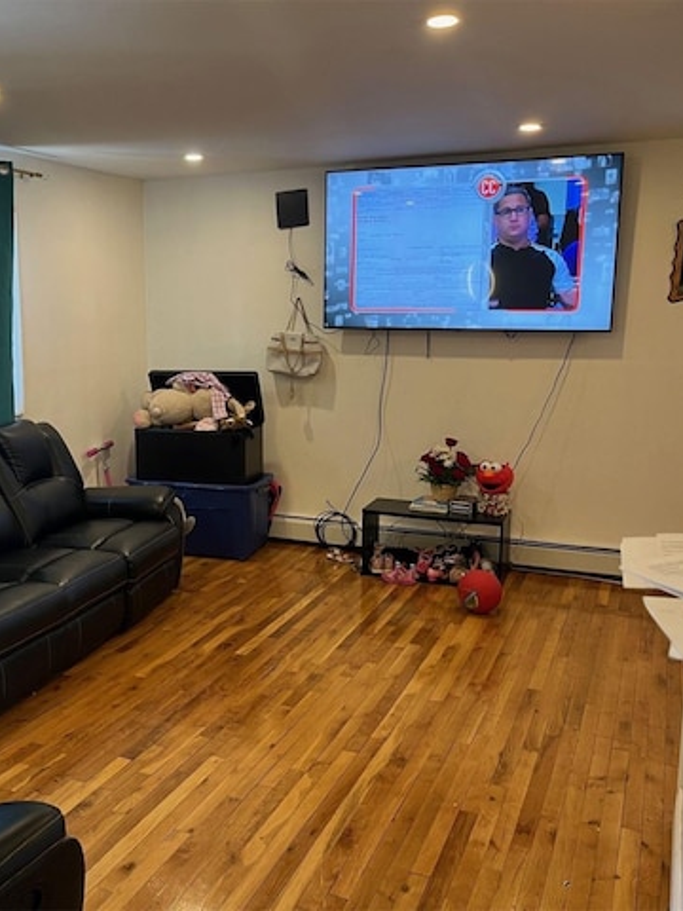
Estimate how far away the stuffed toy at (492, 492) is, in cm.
476.6
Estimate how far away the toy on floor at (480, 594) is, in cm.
423.8
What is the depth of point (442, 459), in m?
4.80
